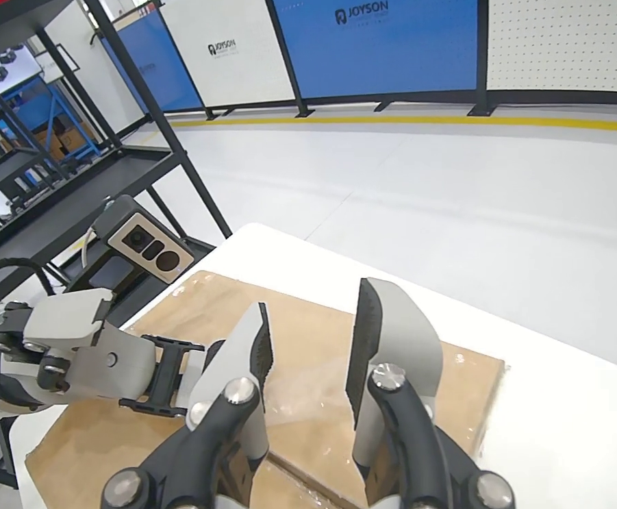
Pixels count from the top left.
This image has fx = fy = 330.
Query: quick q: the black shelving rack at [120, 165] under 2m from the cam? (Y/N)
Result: Y
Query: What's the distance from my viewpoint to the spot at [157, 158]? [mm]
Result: Estimated at 845mm.
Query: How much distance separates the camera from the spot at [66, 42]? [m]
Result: Roughly 3.350m from the viewpoint.
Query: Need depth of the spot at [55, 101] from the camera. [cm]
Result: Its depth is about 351.3cm.
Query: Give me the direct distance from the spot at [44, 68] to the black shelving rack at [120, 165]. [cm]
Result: Close to 340.5cm.
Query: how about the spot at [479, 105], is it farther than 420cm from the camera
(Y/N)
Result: N
